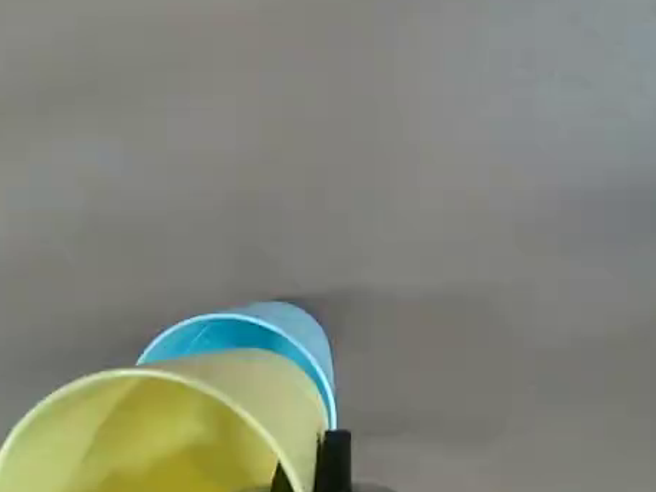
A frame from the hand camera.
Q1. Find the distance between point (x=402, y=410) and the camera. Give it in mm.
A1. 276 millimetres

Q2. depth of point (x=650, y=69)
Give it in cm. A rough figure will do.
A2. 25 centimetres

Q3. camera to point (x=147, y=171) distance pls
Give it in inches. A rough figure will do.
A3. 11 inches

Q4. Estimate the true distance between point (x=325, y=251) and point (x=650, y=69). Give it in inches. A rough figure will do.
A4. 7 inches

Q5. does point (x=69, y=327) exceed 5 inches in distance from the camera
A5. Yes

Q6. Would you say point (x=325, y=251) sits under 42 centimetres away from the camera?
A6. Yes

